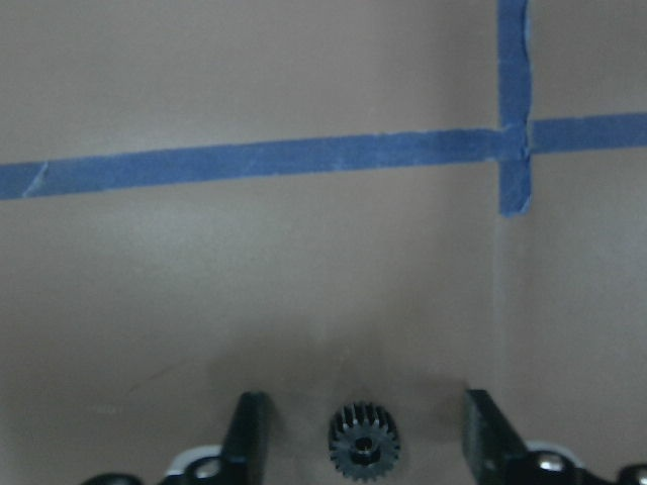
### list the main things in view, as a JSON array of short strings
["black gear", "blue tape strips", "brownish-grey work surface", "two black gripper fingers"]

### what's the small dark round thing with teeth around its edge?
a small gear

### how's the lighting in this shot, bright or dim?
fairly dim

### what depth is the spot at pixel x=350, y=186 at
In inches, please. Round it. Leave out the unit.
5

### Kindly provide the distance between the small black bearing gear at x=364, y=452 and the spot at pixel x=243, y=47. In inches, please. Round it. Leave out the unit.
5

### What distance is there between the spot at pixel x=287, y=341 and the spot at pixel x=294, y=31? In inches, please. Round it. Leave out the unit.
4

